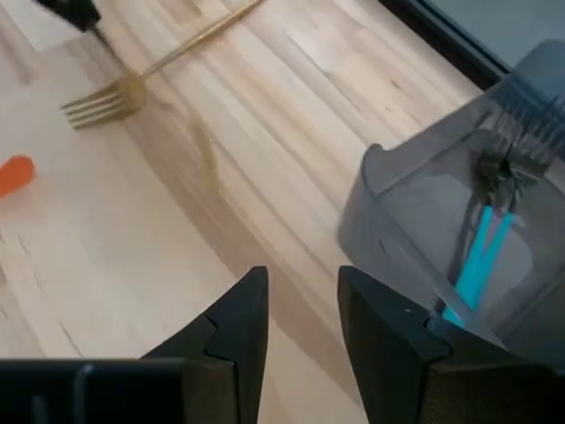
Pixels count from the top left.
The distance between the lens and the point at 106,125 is 27.8cm.
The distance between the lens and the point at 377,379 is 7.9cm.
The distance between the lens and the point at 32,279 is 22.6cm.
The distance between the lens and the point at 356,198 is 27.4cm.
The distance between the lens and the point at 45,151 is 26.3cm.
